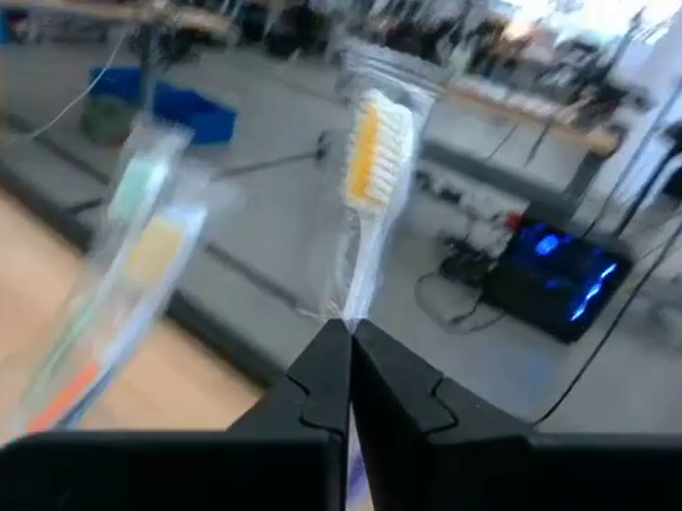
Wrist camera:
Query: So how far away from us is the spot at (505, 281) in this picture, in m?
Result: It's 2.239 m away.
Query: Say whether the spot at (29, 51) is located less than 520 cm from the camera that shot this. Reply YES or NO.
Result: YES
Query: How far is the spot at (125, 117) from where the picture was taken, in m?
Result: 2.685 m, roughly.
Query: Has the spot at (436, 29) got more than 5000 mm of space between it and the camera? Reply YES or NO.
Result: NO
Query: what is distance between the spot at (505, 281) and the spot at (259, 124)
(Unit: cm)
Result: approx 241.7 cm
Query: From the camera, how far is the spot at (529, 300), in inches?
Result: About 86.8 in from the camera.
